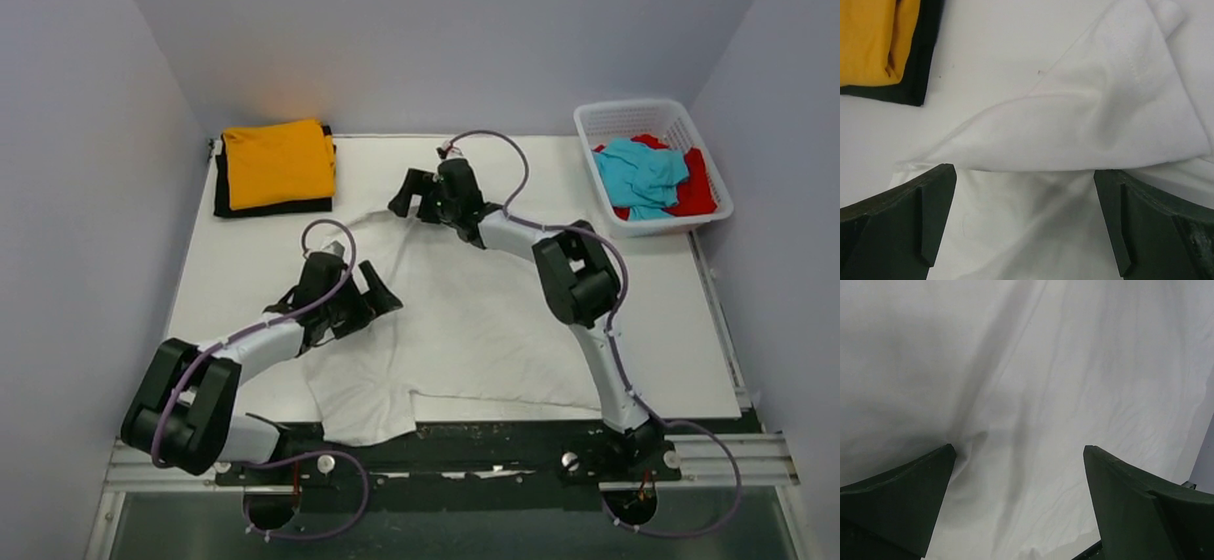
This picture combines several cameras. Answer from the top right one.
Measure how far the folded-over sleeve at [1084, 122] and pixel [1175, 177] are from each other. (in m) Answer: 0.057 m or so.
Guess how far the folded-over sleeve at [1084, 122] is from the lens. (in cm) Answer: It's roughly 15.1 cm from the lens.
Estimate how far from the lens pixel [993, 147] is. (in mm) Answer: Around 184 mm.
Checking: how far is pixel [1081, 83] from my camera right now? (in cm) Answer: Maybe 15.5 cm.
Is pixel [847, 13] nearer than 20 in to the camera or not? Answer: yes
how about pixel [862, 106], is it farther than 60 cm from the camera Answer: no
